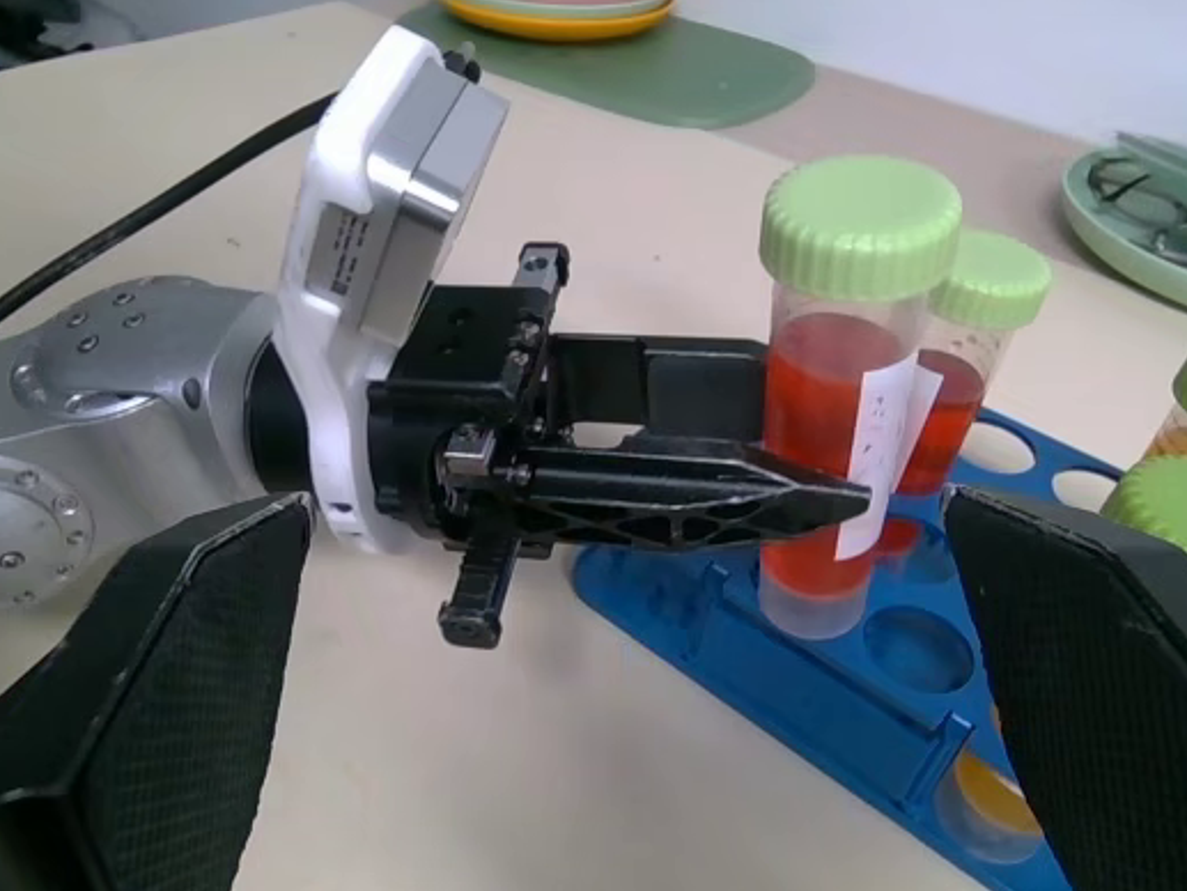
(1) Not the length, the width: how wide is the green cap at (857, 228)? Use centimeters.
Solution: around 3.4 cm
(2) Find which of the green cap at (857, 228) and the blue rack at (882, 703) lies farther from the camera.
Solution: the blue rack
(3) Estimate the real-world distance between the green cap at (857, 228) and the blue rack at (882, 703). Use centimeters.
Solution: around 12.4 cm
